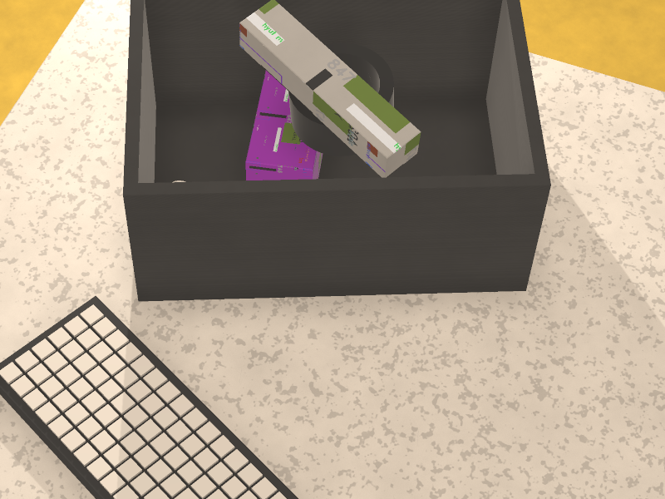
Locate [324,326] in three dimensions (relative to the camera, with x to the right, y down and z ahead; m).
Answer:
(-0.008, 0.074, 1.443)

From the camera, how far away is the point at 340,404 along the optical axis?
1.393 m

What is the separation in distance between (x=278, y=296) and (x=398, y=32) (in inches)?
11.77

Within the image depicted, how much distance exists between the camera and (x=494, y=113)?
155.9cm

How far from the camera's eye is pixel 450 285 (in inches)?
57.41

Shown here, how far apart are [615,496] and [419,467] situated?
0.178 m

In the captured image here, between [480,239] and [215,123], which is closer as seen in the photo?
[480,239]

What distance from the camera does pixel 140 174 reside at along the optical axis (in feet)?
4.454

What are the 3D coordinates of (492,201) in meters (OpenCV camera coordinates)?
(0.144, -0.043, 1.350)

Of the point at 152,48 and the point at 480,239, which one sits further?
the point at 152,48

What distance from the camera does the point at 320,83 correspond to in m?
1.398

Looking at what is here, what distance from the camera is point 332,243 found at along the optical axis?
1390 mm

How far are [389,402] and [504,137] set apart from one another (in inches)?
11.81

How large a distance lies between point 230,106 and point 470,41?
0.264m

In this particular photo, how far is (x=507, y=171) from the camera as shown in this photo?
148.6cm

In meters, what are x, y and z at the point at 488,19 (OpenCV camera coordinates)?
(0.158, -0.232, 1.512)

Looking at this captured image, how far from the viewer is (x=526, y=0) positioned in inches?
114.06

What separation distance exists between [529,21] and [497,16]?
4.553ft

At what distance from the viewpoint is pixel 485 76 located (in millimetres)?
1581

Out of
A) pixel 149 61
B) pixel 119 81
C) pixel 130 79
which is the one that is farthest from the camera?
pixel 119 81

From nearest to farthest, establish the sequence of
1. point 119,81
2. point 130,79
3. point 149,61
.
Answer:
point 130,79, point 149,61, point 119,81

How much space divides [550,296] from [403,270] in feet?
0.502
